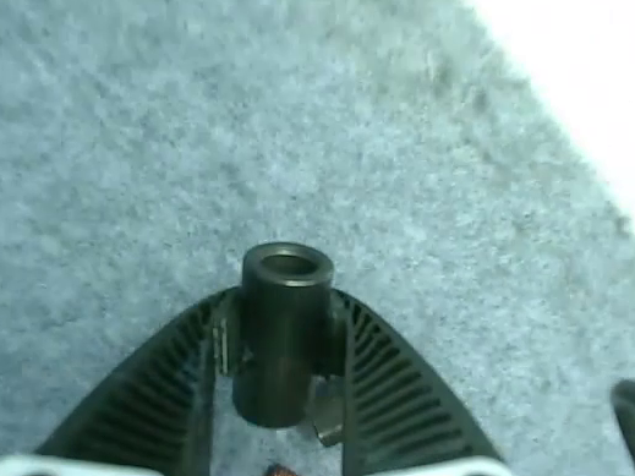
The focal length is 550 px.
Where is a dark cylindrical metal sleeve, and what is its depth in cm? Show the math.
Location: (286, 277)
Endpoints: (272, 426), (290, 243)
Apparent size = sqrt((290 - 272)^2 + (426 - 243)^2) = 184 px
True size ≈ 4.1 cm
Depth = focal length * true size / apparent size = 550 * 4.1 / 184 = 12.3 cm
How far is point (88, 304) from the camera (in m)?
0.17
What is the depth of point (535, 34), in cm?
15.9
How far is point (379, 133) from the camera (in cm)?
16.2
